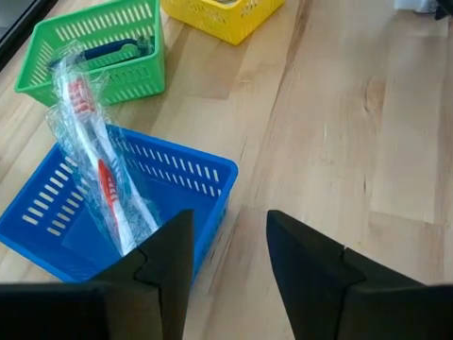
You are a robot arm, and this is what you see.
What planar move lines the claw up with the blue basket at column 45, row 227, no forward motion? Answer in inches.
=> Left: 5.6 inches, then down: 2.9 inches.
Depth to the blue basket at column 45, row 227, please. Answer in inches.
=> About 9.9 inches.
